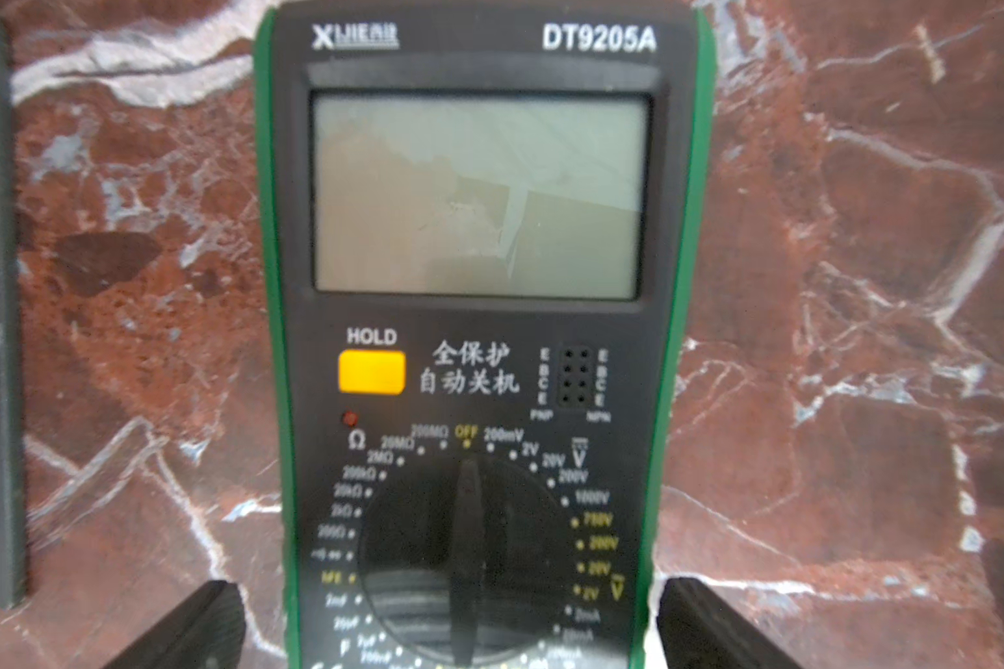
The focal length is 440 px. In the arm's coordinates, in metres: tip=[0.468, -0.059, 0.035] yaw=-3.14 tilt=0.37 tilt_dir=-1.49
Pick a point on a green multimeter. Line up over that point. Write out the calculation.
Green multimeter: pixel (477, 372)
Going straight down, the gripper lands at: (449, 602)
Offset right in the image ≈ 0.005 m
Offset up in the image ≈ 0.048 m
Image right, in the arm's axes = (cos(yaw), sin(yaw)) = (cos(-3.14), sin(-3.14)) = (-1.000, -0.002)
Image up, in the arm's axes = (-sin(yaw), cos(yaw)) = (0.002, -1.000)
Move = offset right × image right + offset up × image up = 0.005 × (-1.000, -0.002) + 0.048 × (0.002, -1.000) = (-0.005, -0.048) m
Goal = tip + move = (0.468, -0.059) + (-0.005, -0.048) = (0.463, -0.107) m
Length of the move = √((-0.005)² + (-0.048)²) = 0.048 m
Lined up already (within 0.02 m)? 0.048 ≥ 0.02, so no
